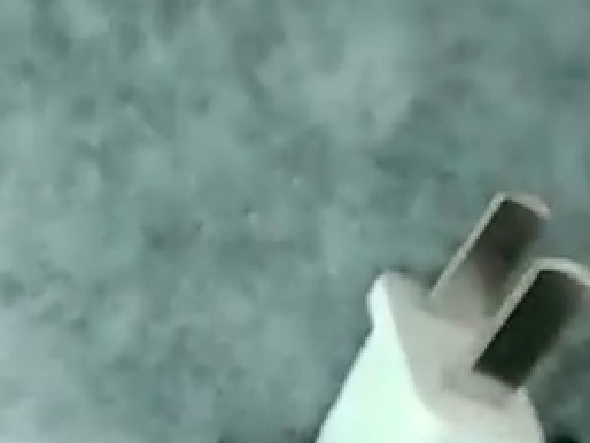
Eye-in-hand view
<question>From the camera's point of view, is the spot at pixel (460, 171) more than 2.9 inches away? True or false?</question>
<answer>true</answer>
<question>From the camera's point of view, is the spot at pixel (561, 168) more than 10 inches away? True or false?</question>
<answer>false</answer>
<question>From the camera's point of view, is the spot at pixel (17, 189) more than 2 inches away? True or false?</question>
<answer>true</answer>
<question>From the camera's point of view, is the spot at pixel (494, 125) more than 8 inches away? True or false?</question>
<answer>false</answer>
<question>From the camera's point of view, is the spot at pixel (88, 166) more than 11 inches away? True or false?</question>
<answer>false</answer>
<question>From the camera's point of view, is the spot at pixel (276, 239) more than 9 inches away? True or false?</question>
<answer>false</answer>
